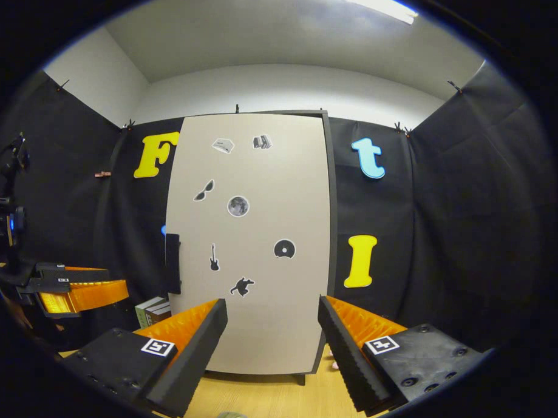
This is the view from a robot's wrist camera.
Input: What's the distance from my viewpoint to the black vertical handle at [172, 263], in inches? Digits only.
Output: 14.3
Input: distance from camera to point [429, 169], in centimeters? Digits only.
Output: 81.3
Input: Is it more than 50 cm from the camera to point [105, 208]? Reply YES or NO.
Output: YES.
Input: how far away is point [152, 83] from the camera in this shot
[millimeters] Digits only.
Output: 1228
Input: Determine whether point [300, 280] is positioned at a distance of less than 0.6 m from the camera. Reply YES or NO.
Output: YES.
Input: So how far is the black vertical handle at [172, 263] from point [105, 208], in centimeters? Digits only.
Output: 93.8
